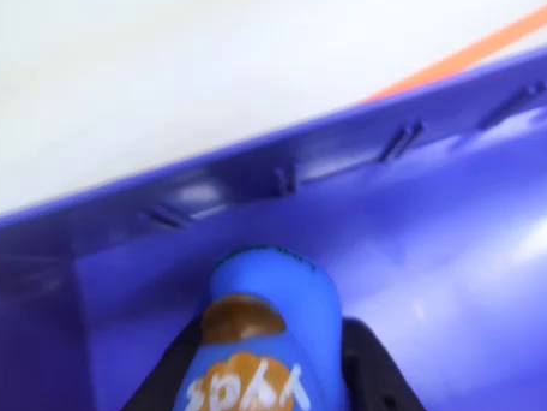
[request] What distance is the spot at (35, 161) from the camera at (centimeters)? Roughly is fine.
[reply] 19cm
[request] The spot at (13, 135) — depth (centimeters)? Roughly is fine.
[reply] 20cm
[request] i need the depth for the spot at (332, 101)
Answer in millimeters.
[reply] 200mm
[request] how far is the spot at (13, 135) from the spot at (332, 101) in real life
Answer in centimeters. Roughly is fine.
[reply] 16cm
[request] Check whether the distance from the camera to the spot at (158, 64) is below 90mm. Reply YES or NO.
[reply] NO
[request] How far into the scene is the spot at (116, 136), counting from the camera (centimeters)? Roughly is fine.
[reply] 20cm
